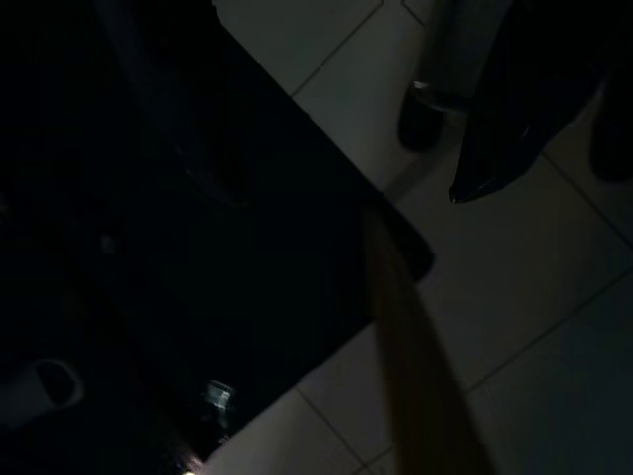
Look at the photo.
**which is nearer, the spot at (172,126) or the spot at (326,79)**
The spot at (172,126).

**Tell me the distance from the viewpoint to the spot at (161,98).**
6.8 centimeters.

**i need the depth for the spot at (575,150)**
62.3 centimeters.

**Could you estimate how far the spot at (372,439) is from the camera?**
75.5 centimeters.

**Could you estimate how far the spot at (379,128) is from the camera?**
66.9 centimeters.

**From this vantage point, how far off is the spot at (350,74)?**
66.9 centimeters.

